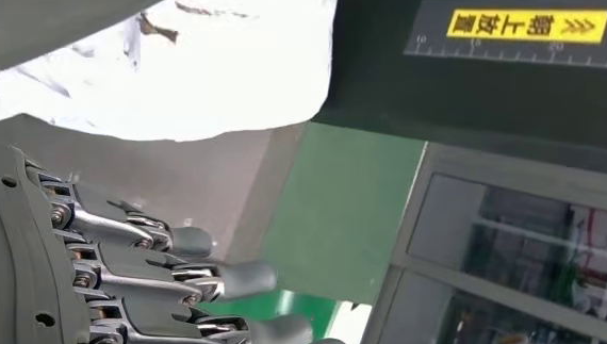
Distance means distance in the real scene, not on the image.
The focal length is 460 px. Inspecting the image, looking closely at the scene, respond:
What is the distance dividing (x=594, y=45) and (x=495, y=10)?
6.6 centimetres

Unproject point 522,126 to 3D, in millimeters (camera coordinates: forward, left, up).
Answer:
(297, -133, 28)

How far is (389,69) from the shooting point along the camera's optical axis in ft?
1.166

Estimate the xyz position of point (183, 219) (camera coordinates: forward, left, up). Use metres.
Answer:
(0.323, 0.087, -0.034)

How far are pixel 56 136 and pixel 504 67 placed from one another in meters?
0.281

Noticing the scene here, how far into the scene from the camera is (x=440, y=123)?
1.060ft

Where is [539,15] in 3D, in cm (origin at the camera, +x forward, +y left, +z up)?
(31.5, -15.2, 10.2)

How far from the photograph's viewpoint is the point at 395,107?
0.343 meters

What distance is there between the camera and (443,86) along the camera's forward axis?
33.0 centimetres

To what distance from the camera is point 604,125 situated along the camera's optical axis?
0.276 m

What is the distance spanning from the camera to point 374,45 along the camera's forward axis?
1.209ft

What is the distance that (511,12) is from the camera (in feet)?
1.063

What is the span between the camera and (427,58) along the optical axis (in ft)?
1.126

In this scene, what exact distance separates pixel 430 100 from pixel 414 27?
0.212 feet

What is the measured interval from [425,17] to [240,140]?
16.7 centimetres

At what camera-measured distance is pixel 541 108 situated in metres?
0.296

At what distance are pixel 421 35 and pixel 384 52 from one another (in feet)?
0.093

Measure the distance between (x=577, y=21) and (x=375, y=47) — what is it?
0.131 meters
